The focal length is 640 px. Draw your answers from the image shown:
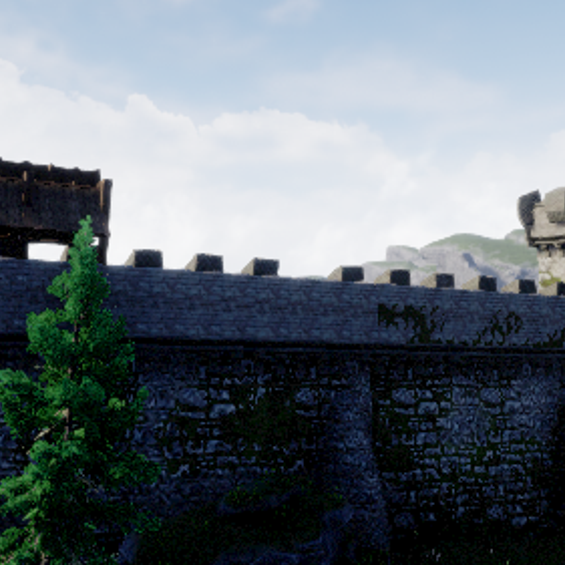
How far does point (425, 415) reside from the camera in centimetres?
3120

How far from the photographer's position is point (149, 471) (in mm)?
15535

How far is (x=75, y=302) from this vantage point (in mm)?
15141

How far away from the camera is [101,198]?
944 inches

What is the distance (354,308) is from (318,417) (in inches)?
184

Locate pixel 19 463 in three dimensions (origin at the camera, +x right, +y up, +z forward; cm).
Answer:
(-909, -610, 2200)

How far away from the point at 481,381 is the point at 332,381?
8.16 metres

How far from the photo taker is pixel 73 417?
16035 millimetres

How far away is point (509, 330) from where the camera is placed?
109 ft

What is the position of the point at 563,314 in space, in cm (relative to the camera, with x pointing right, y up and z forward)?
(1332, -118, 3525)

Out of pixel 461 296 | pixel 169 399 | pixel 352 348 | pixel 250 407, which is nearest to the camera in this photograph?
pixel 169 399

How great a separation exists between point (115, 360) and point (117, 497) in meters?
10.2

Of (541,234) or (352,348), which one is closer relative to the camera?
(352,348)

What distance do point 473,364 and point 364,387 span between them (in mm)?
6007

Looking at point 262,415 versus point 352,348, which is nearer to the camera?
point 262,415

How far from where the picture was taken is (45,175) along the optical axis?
78.5 ft

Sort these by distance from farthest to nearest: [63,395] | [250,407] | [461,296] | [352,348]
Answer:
[461,296] > [352,348] > [250,407] > [63,395]

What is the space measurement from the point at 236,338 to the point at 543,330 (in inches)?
652

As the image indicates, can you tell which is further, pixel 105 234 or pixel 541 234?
pixel 541 234

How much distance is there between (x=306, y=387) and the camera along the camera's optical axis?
28046mm

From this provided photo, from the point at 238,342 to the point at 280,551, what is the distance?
776 centimetres

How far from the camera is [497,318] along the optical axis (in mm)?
32970

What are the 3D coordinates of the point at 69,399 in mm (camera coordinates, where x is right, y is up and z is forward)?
(-4922, -2611, 14643)
